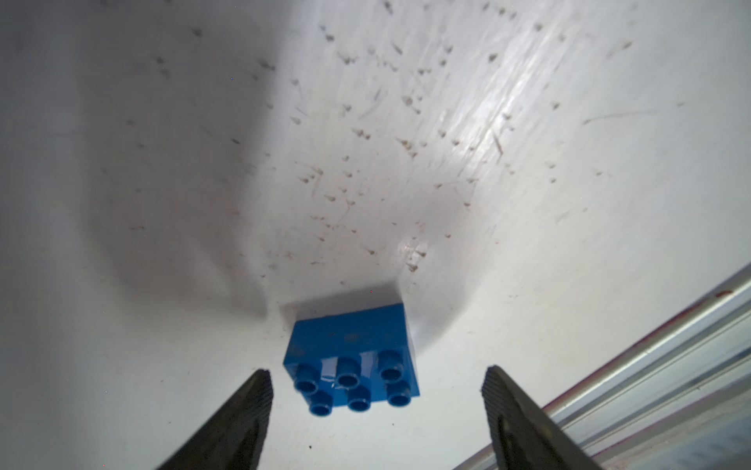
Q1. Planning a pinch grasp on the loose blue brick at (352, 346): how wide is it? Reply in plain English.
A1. The width across the loose blue brick at (352, 346) works out to 4.7 centimetres.

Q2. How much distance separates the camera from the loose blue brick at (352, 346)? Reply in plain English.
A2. Relative to the camera, the loose blue brick at (352, 346) sits at a depth of 9.8 centimetres.

